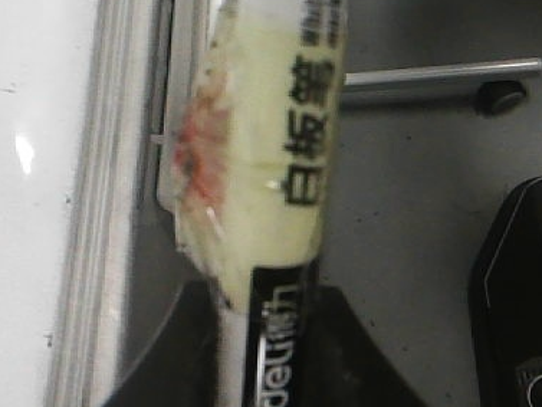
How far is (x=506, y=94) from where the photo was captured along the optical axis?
101.3cm

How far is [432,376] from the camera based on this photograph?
38.78 inches

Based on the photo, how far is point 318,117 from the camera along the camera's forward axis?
0.086m

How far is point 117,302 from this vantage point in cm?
19.0

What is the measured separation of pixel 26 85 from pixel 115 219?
44 millimetres

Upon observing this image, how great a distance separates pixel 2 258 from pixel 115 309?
0.032 meters

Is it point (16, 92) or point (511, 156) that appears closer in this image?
point (16, 92)

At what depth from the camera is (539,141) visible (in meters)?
1.032

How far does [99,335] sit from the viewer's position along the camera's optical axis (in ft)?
0.618

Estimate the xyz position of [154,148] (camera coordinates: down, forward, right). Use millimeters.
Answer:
(-16, 209, -35)

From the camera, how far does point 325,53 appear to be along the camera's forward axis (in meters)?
0.083

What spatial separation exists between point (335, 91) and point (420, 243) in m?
0.969

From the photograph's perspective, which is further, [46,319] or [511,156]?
[511,156]

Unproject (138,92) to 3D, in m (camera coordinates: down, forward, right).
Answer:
(-0.033, 0.208, -0.039)

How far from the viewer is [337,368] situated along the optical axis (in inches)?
3.45

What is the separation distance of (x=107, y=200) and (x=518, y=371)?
75.5 cm

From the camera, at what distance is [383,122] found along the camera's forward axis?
1.092m

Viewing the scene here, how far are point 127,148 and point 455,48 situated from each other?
0.974m

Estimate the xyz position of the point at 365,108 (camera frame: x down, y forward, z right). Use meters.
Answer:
(-0.149, 1.105, 0.149)

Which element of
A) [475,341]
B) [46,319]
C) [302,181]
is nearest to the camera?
[302,181]

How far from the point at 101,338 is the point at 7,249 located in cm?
3.3

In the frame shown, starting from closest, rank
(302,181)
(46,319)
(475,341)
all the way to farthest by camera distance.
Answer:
(302,181), (46,319), (475,341)

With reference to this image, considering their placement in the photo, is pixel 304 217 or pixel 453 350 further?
pixel 453 350
